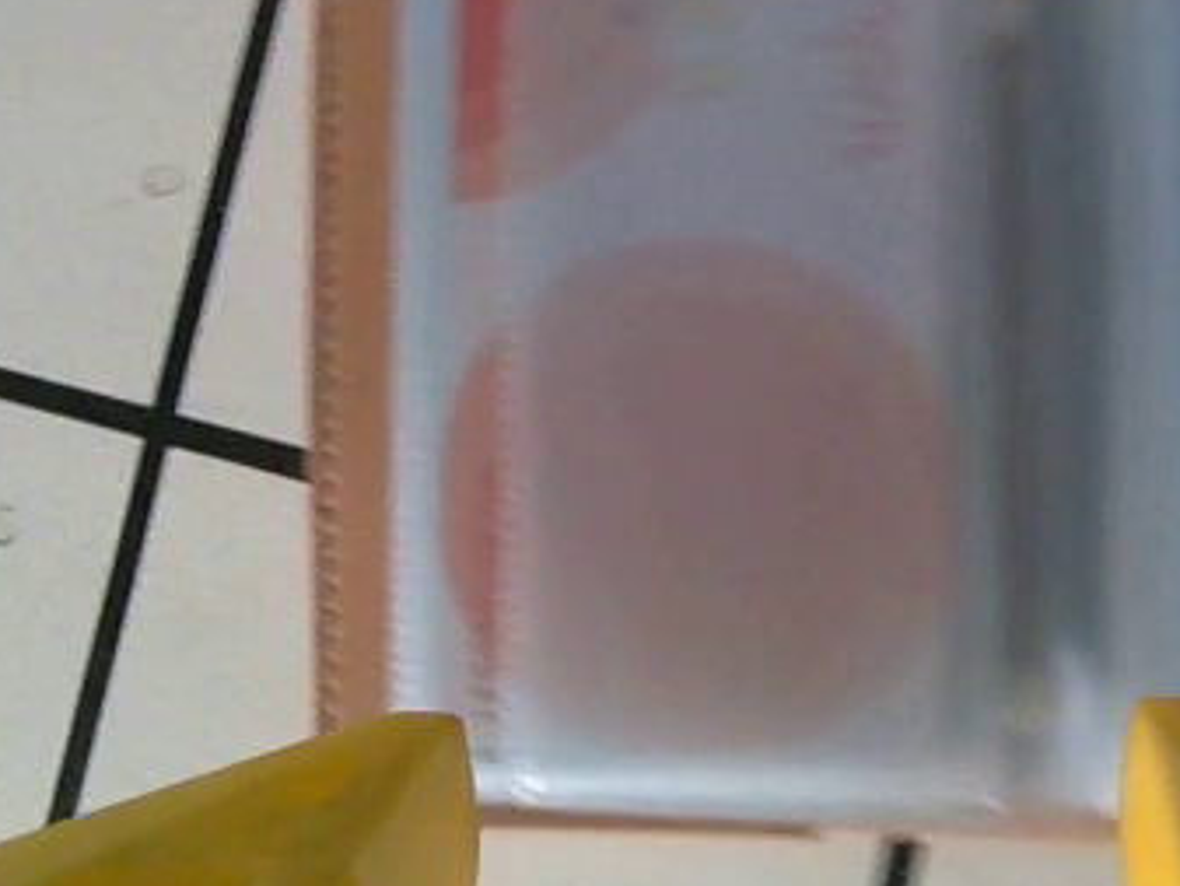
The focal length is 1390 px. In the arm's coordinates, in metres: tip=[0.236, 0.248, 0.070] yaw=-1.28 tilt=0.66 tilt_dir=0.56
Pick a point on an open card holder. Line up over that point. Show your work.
Open card holder: at (1045, 330)
Spot straight below the gripper: (889, 691)
Offset right in the image ~ 0.017 m
Offset up in the image ~ 0.037 m
Image right, in the arm's axes = (cos(yaw), sin(yaw)) = (cos(-1.28), sin(-1.28)) = (0.287, -0.958)
Image up, in the arm's axes = (-sin(yaw), cos(yaw)) = (0.958, 0.287)
Move = offset right * image right + offset up * image up = 0.017 * (0.287, -0.958) + 0.037 * (0.958, 0.287) = (0.040, -0.006) m
New position = tip + move = (0.236, 0.248) + (0.040, -0.006) = (0.276, 0.242) m
Length of the move = sqrt(0.040**2 + (-0.006)**2) = 0.040 m
Lined up to begin with (within 0.02 m)? 0.040 >= 0.02, so no
